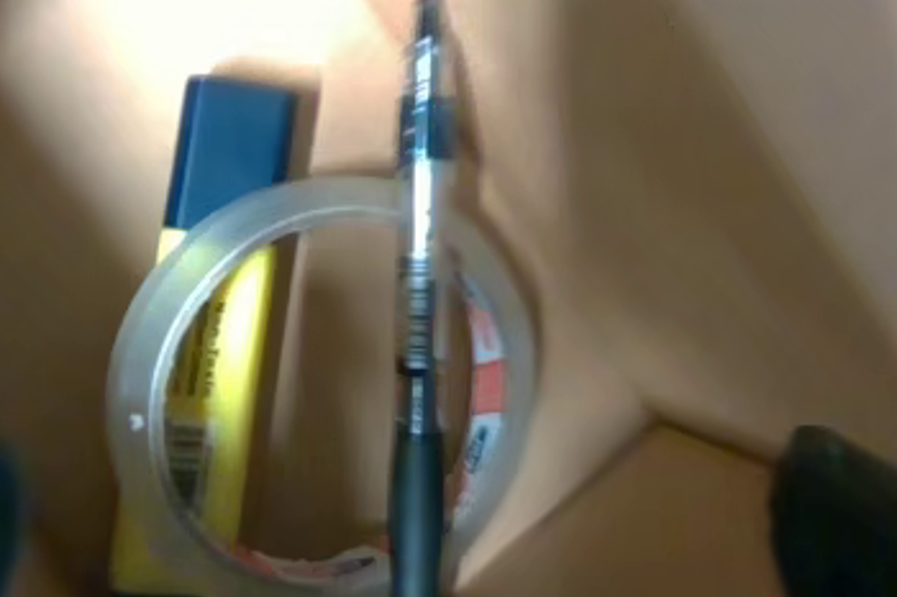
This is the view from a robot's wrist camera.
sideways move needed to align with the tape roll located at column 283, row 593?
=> 22 millimeters left
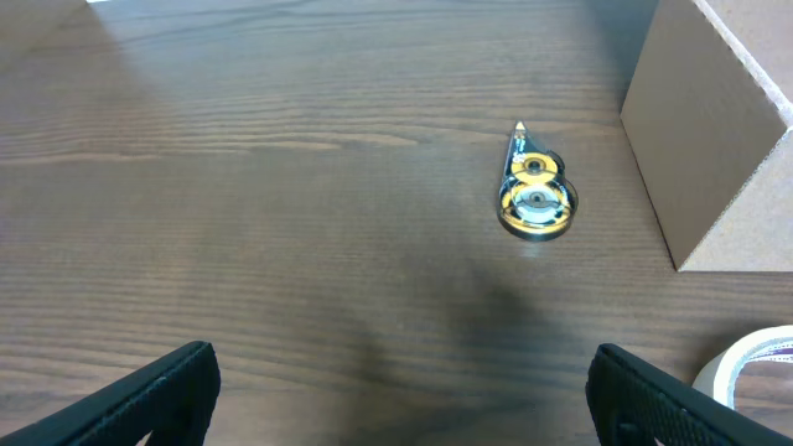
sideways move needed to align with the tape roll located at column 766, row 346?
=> 156 millimeters right
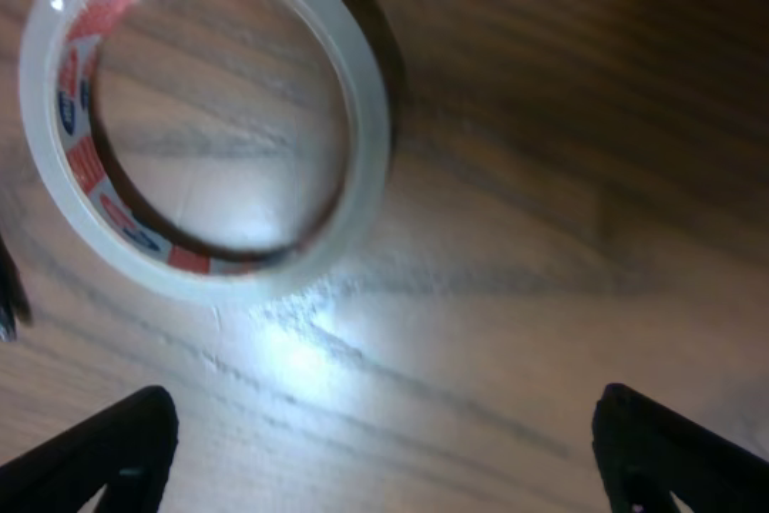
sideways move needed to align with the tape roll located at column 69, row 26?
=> 77 millimeters left
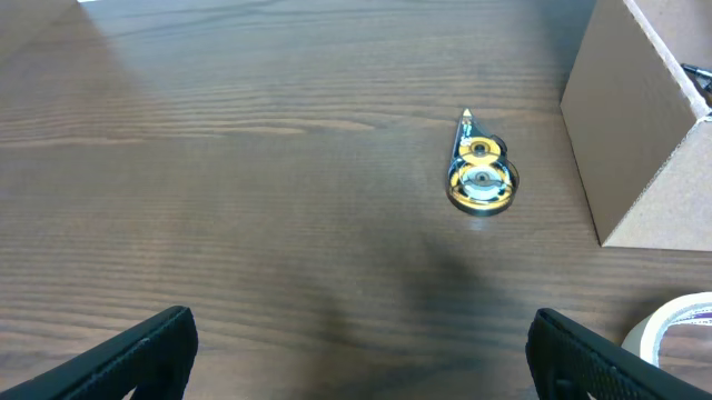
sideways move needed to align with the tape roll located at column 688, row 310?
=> 156 millimeters right
